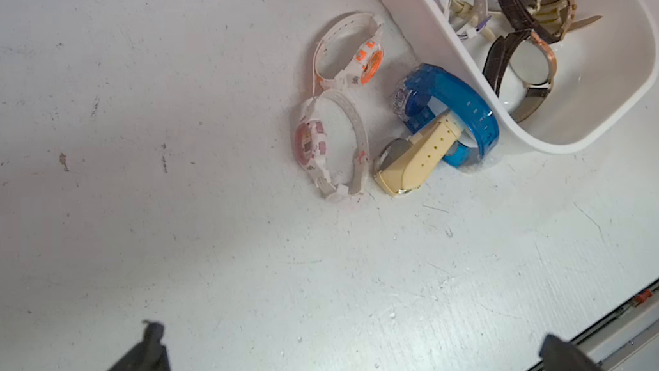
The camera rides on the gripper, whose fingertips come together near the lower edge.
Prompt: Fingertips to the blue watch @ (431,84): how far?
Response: Roughly 0.210m.

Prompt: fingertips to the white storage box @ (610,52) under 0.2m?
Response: no

